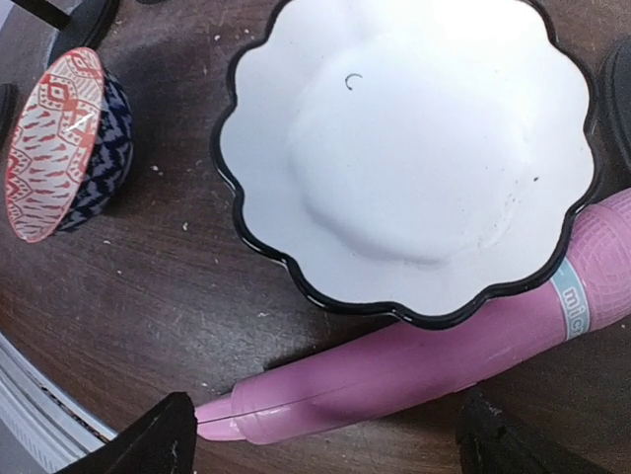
If I'm looking through this camera, how far away is the red patterned dish in cm? -> 18.3cm.
Where in the image do you see a pink microphone, and how far from the camera (in cm)? -> (414, 370), 10.1cm
Along the viewing direction, how far away is the point at (506, 253) in cm? -> 9.8cm.
